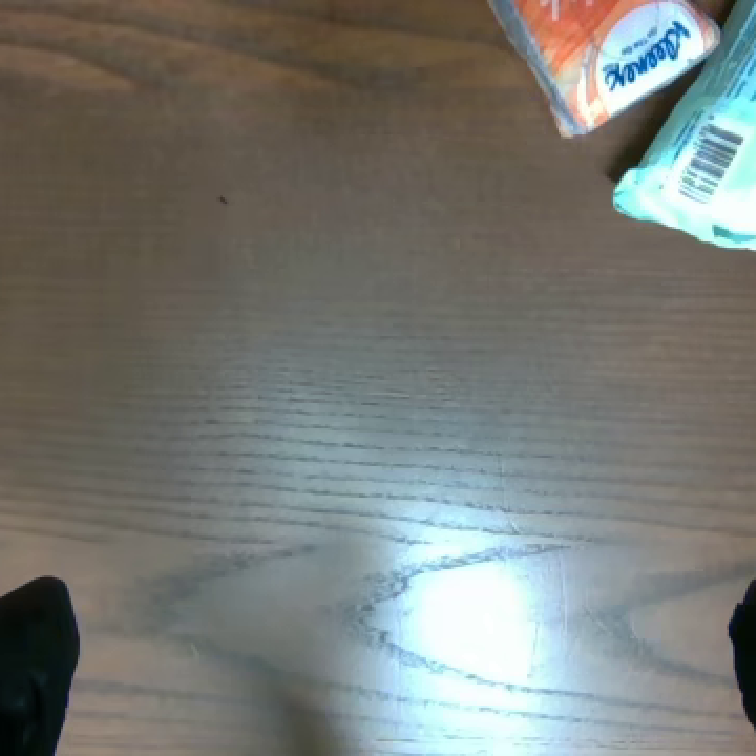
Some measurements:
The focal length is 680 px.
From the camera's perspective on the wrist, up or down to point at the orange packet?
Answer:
The answer is up.
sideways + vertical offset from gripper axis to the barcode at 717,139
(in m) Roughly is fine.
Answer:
Correction is 0.10 m right and 0.05 m up.
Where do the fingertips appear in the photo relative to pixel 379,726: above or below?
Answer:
In the photo, the fingertips are above pixel 379,726.
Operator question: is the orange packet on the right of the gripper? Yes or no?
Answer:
Yes.
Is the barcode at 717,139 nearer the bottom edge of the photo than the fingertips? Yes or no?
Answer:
No.
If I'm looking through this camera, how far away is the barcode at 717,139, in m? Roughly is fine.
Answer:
Roughly 0.22 m.
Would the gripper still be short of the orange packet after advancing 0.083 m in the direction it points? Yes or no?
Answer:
Yes.
